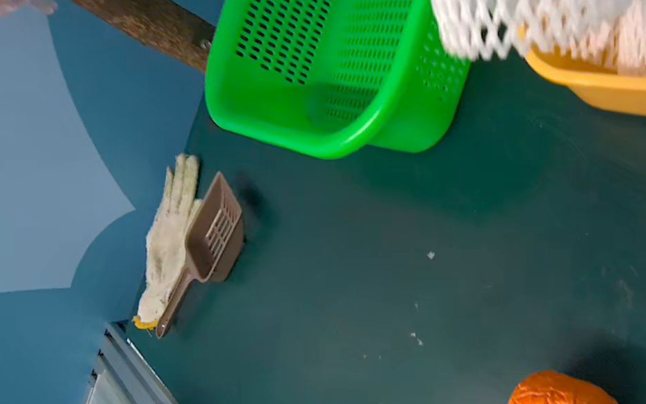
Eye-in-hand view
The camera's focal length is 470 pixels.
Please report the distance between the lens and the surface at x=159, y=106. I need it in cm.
Somewhere near 78.1 cm.

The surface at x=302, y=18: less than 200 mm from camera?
No.

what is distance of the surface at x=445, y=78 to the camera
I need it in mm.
Its depth is about 343 mm.

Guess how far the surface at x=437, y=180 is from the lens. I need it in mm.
375 mm from the camera.

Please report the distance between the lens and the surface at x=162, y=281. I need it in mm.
That's 681 mm.

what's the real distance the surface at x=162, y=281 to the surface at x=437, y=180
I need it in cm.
Best guess: 43.7 cm.

